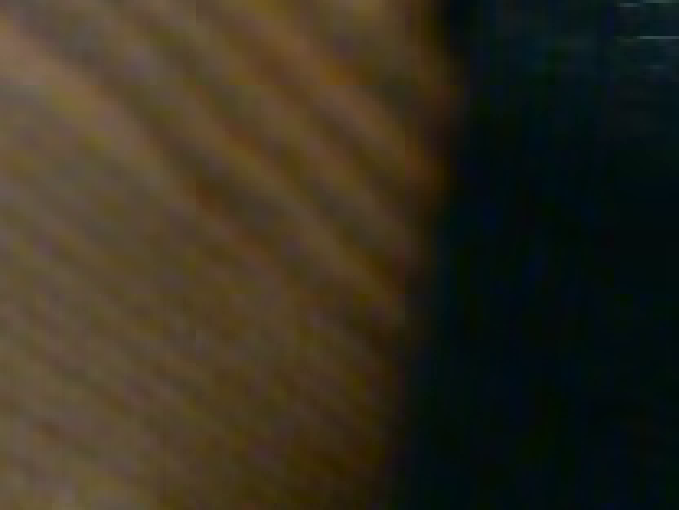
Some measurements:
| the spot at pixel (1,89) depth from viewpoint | 0.129 meters. |
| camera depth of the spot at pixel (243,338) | 0.143 meters. |
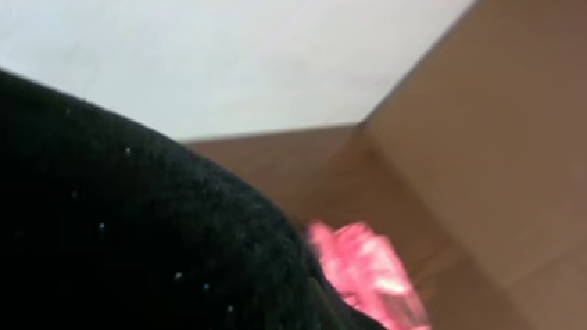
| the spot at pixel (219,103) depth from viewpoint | 0.631 meters. |
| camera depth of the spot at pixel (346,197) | 0.815 meters. |
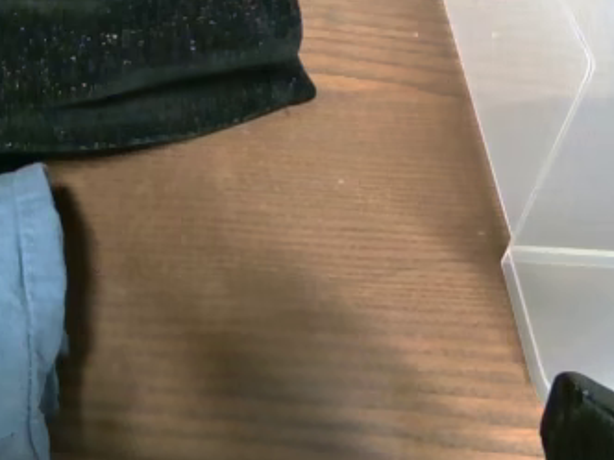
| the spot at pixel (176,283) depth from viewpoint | 0.237 meters. |
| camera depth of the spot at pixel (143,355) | 0.218 meters. |
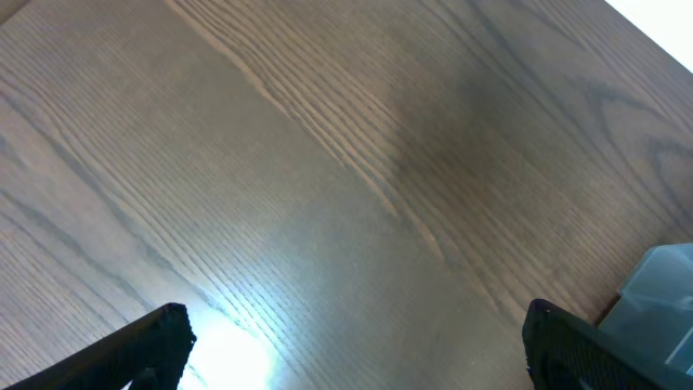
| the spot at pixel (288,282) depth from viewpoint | 0.352 meters. |
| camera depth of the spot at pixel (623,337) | 0.326 meters. |
